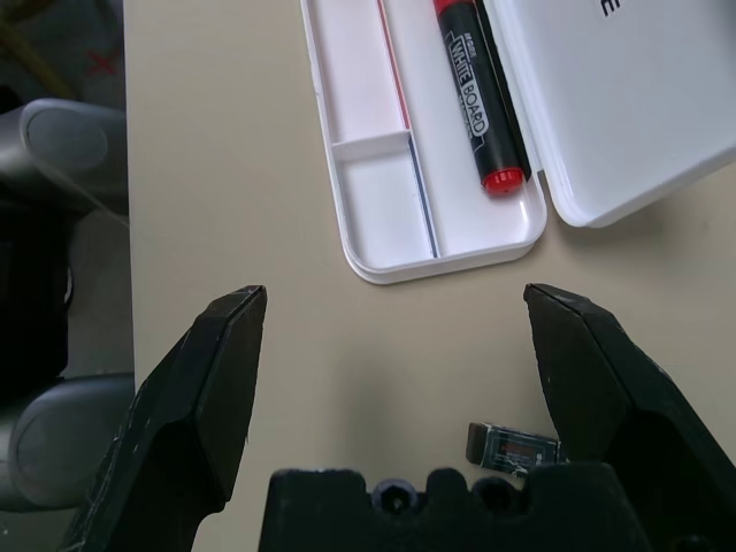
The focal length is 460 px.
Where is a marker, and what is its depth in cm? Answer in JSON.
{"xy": [481, 102], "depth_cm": 19.8}
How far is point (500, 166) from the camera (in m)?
0.19
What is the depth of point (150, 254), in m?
0.21
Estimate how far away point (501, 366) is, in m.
0.19
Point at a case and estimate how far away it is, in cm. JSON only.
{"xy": [622, 86], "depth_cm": 15.6}
